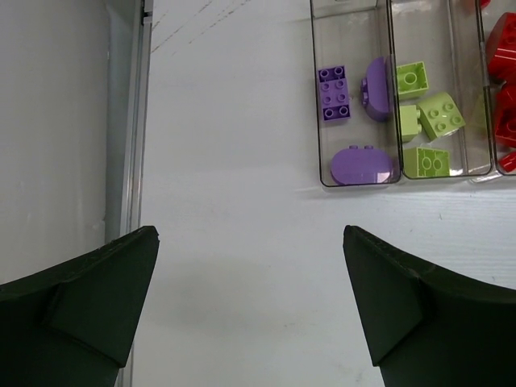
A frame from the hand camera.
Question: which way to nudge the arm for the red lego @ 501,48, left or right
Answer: right

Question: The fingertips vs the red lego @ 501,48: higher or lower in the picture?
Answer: Lower.

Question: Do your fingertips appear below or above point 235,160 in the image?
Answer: Below.

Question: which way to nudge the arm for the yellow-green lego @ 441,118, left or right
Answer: right

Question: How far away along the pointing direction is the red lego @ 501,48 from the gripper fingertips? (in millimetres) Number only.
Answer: 225

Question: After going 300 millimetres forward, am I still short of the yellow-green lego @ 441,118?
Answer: No.

